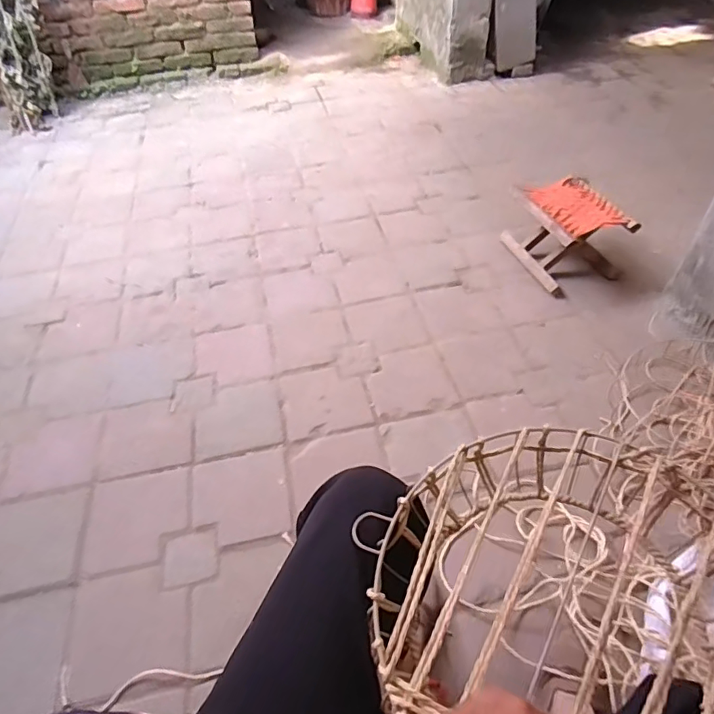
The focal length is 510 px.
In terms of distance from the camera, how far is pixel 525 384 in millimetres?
1218

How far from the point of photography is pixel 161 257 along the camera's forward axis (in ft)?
5.323

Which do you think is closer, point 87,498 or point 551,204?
point 87,498

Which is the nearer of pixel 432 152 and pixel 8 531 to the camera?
pixel 8 531

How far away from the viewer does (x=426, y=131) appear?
2173 mm

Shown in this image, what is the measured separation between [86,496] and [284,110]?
2032mm

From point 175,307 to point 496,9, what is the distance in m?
2.093

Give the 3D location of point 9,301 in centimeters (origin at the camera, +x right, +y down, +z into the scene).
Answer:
(-103.9, -16.7, 151.6)

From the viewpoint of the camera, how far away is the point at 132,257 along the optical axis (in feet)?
5.372

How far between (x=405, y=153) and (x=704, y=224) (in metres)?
1.153

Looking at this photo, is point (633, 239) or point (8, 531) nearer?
point (8, 531)

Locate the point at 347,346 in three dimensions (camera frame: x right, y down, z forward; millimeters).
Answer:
(-26, -27, 1320)

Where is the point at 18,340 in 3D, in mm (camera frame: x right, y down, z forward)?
(-945, -46, 1418)

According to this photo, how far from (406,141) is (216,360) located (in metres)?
1.329

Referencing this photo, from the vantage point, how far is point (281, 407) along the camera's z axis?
3.901ft

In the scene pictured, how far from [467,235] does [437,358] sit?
0.566 meters

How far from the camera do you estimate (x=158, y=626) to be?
85.0 centimetres

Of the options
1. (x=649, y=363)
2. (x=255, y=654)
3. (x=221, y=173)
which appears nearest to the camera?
(x=255, y=654)

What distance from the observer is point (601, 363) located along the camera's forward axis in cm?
124.4

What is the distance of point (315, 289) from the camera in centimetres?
147.7

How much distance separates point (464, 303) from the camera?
139.8cm

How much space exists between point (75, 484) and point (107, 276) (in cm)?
74.2

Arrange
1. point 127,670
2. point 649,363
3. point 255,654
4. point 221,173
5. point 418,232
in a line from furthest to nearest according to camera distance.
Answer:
point 221,173, point 418,232, point 649,363, point 127,670, point 255,654
